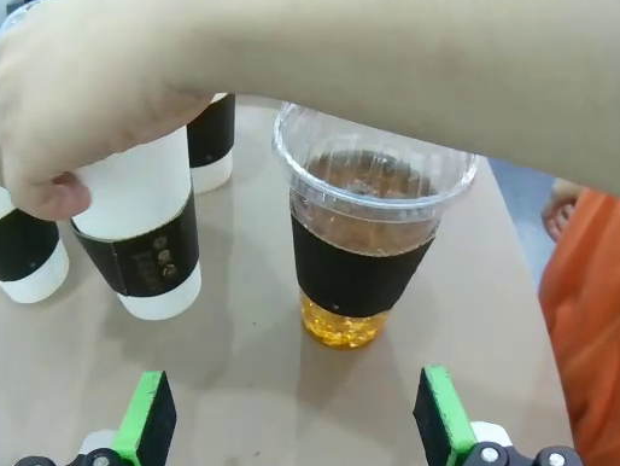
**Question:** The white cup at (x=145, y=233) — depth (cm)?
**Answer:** 21.7 cm

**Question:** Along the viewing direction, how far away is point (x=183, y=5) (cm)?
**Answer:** 9.7 cm

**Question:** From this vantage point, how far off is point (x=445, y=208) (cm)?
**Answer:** 16.8 cm

